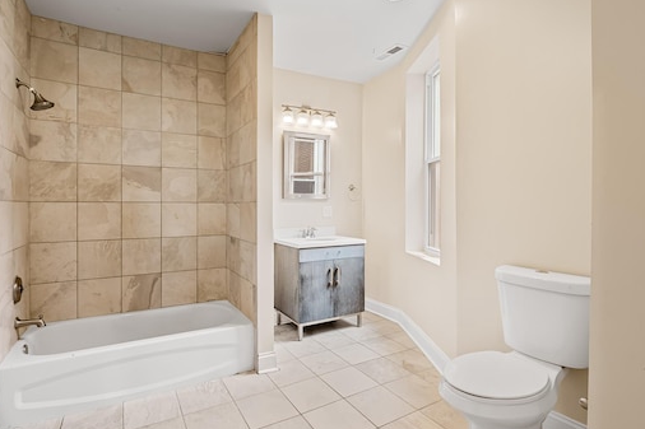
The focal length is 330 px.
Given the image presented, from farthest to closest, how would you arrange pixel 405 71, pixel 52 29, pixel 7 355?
1. pixel 405 71
2. pixel 52 29
3. pixel 7 355

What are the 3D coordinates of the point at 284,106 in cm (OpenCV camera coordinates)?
(-38, -105, 311)

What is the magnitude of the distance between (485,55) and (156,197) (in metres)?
2.45

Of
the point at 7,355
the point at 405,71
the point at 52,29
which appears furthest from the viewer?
the point at 405,71

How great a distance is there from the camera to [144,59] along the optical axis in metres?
2.42

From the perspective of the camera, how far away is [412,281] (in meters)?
2.94

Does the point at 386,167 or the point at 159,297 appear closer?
the point at 159,297

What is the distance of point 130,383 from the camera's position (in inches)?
73.4

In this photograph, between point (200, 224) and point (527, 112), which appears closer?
point (527, 112)

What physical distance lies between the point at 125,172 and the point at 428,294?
2.53 metres

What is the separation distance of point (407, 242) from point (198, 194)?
6.22 feet

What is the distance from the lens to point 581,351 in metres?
1.51

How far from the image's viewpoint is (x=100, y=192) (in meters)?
2.28

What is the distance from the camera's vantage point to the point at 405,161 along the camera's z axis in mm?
3033

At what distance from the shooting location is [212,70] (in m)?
2.70

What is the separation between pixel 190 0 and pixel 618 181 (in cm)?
232

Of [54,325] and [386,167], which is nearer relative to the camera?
[54,325]

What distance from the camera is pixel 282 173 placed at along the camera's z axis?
3157mm

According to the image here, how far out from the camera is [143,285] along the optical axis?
96.9 inches

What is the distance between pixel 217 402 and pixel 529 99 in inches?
93.1

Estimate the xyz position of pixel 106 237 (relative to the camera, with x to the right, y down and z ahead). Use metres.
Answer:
(-1.63, 0.17, 2.31)

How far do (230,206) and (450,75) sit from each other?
1896mm

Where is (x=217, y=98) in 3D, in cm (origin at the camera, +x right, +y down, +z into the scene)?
(-92, -101, 273)
